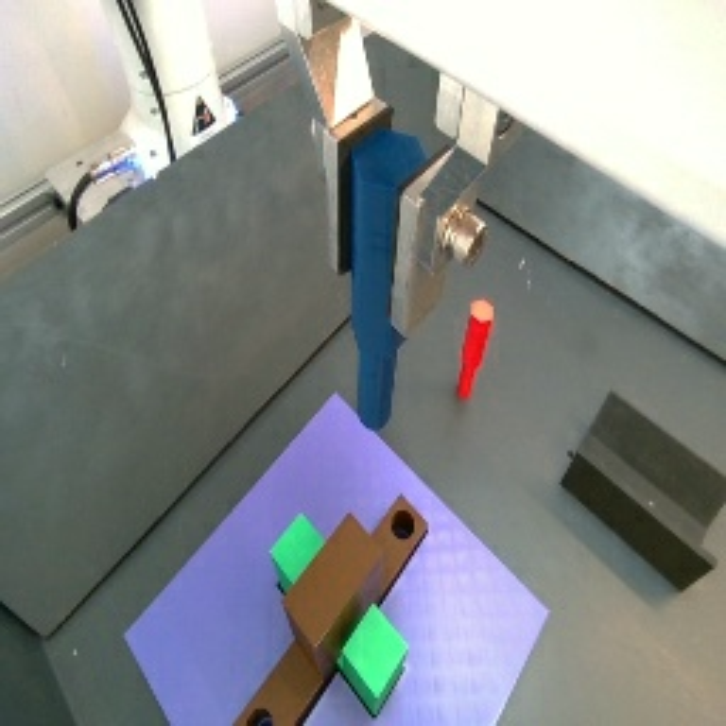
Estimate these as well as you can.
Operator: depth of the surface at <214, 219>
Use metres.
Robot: Somewhere near 0.456 m.
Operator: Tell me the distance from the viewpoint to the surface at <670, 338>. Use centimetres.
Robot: Roughly 53.4 cm.
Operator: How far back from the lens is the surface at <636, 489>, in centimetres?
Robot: Approximately 43.5 cm.
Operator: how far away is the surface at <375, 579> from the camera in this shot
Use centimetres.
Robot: Roughly 29.7 cm from the viewpoint.
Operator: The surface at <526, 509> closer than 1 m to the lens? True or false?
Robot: True.
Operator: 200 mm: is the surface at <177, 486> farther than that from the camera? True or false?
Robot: True.
